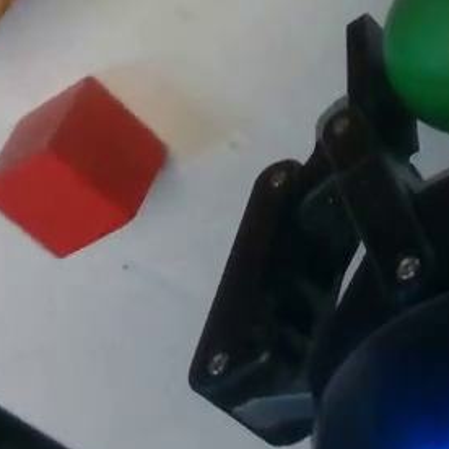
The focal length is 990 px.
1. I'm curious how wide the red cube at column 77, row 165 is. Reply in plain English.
In reality, the red cube at column 77, row 165 is 0.067 m wide.
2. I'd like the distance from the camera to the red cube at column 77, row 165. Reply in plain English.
The z-distance from the camera to the red cube at column 77, row 165 is 0.399 m.
